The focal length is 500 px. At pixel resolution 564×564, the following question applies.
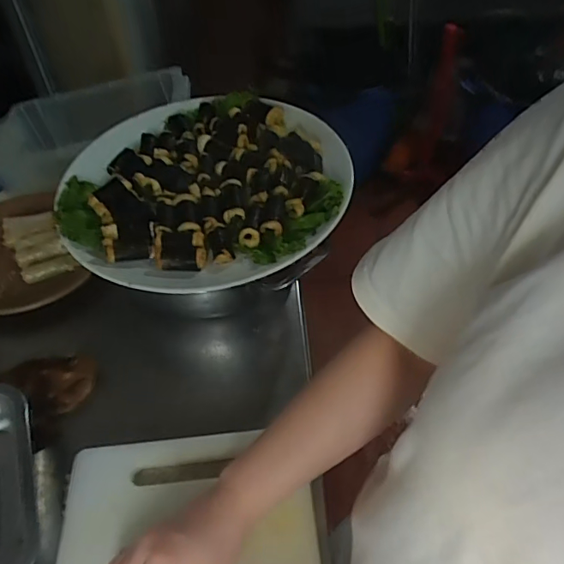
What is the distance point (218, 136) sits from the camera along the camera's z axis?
25.11 inches

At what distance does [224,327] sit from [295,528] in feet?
0.838

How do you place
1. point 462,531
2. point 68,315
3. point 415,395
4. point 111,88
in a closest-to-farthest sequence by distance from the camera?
1. point 462,531
2. point 415,395
3. point 68,315
4. point 111,88

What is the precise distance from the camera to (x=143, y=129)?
2.174 feet

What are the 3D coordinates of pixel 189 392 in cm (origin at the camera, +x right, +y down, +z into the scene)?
(-10.8, 12.8, 58.3)

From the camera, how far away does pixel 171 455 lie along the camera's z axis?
47.4cm

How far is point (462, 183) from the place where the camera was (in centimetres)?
26.9

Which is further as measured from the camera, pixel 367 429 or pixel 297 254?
pixel 297 254

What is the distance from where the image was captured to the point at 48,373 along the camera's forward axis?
0.526 meters

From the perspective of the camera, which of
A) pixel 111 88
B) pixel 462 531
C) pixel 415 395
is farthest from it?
pixel 111 88

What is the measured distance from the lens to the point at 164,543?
1.196 ft

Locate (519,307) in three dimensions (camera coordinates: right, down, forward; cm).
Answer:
(9.4, 1.0, 19.8)

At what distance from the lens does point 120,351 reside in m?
0.605

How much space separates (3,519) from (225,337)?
281mm

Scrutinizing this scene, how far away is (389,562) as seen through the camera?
0.265 m

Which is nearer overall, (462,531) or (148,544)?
(462,531)

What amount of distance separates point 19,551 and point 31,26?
1.637 meters

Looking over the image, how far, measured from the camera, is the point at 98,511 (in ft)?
1.453

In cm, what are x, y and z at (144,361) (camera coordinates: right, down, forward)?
(-16.6, 9.5, 60.5)

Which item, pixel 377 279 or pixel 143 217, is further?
pixel 143 217

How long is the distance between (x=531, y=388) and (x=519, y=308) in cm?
3.1

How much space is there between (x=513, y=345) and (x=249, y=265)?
350 mm

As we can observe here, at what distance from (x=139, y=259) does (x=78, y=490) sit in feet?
0.754
